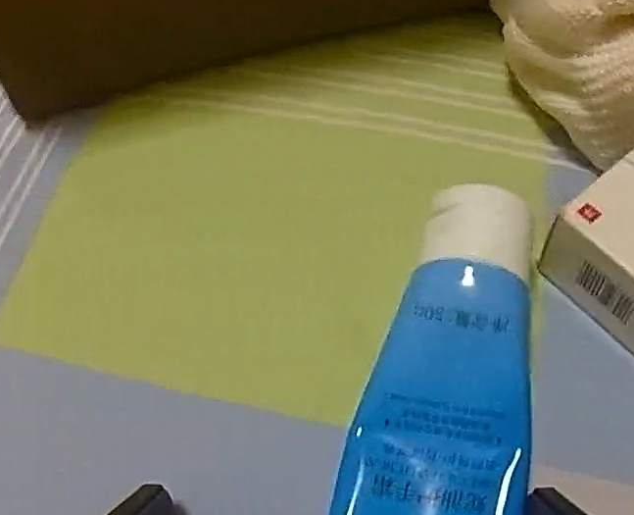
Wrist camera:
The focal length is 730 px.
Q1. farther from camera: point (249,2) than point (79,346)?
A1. yep

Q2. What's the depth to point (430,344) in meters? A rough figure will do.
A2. 0.16

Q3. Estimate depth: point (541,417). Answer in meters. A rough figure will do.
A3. 0.17

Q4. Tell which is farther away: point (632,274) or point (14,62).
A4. point (14,62)

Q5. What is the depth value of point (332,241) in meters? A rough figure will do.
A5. 0.21

